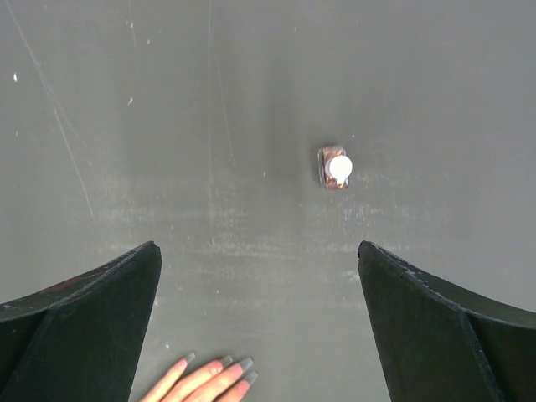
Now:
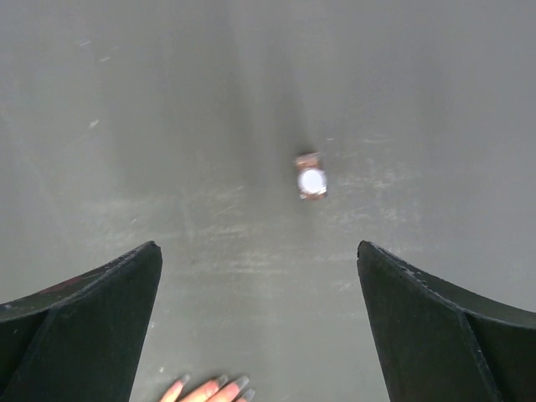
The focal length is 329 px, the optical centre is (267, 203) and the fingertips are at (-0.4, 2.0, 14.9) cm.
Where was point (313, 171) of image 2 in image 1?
[342, 157]
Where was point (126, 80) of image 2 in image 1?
[165, 64]
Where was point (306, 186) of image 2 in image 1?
[332, 172]
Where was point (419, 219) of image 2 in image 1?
[429, 217]
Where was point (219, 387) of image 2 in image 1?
[224, 367]
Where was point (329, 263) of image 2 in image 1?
[341, 253]
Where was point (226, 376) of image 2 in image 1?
[231, 357]
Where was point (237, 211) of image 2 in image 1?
[258, 196]
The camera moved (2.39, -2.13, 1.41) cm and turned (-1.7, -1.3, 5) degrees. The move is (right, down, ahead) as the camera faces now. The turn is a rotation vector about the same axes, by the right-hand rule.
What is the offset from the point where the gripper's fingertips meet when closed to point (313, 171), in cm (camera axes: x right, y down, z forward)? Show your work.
In image 1: (342, 157)
Lens distortion: small
Without the rotation = (342, 157) rotated by (1.7, 1.3, -5) degrees = (345, 140)
Shift in x = 345 - 313 = 32 px
Pixels from centre = 345 - 267 = 78 px
Depth = (focal length * move right - pixels from centre * move ahead) / shift = (329 * 2.39 - 78 * 1.41) / 32 = (786.31 - 109.98) / 32 = 676.33 / 32 = 21.1 cm
Right of the camera = (x - centre x) * depth / focal length = (313 - 267) * 21.1 / 329 = 3.0 cm
Down from the camera = (y - centre y) * depth / focal length = (171 - 203) * 21.1 / 329 = -2.1 cm
From the fingertips = (right, down, depth) - fingertips = (3.0, -2.1, 21.1) - (-0.4, 2.0, 14.9) = (3.4, -4.1, 6.2) cm
Between the fingers? no
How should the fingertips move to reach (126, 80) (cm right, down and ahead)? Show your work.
In image 1: (165, 64)
Lens distortion: small
Without the rotation = (165, 64) rotated by (1.7, 1.3, -5) degrees = (160, 63)
Shift in x = 160 - 126 = 34 px
Pixels from centre = 160 - 267 = -107 px
Depth = (focal length * move right - pixels from centre * move ahead) / shift = (329 * 2.39 - (-107) * 1.41) / 34 = (786.31 - (-150.87)) / 34 = 937.18 / 34 = 27.6 cm
Right of the camera: about -12.0 cm
Down from the camera: about -10.4 cm
From the fingertips = (right, down, depth) - fingertips = (-12.0, -10.4, 27.6) - (-0.4, 2.0, 14.9) = (-11.6, -12.4, 12.7) cm
Between the fingers? no
